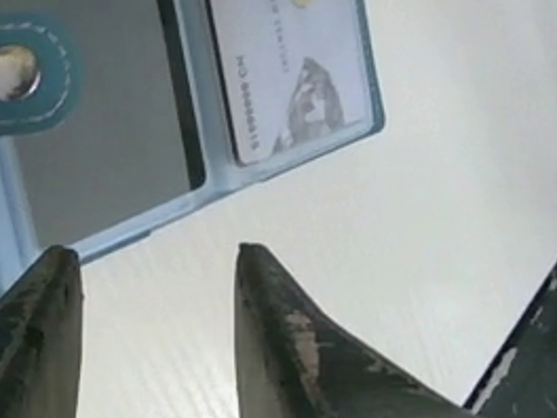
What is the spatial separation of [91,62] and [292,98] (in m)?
0.067

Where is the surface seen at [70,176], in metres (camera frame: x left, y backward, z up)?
(0.047, -0.200, 0.007)

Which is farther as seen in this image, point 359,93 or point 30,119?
point 359,93

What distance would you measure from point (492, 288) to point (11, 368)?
0.300 metres

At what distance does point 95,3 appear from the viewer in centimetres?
20.2

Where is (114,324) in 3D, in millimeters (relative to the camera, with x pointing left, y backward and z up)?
(41, -223, -28)

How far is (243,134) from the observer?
23.9 cm

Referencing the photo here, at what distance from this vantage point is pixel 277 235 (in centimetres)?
26.9

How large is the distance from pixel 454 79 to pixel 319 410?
10.74 inches

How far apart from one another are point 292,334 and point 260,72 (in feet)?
0.481

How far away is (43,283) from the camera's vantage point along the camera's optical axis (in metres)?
0.118

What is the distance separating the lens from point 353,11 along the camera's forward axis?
0.888ft

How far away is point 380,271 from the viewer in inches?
12.24

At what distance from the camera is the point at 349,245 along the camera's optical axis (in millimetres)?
296

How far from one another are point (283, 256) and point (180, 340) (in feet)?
0.149

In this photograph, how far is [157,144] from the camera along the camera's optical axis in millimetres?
219

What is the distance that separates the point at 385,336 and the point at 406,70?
9.0 cm

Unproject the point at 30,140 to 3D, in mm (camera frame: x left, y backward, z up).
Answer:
(54, -192, 15)

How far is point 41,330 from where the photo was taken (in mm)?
102
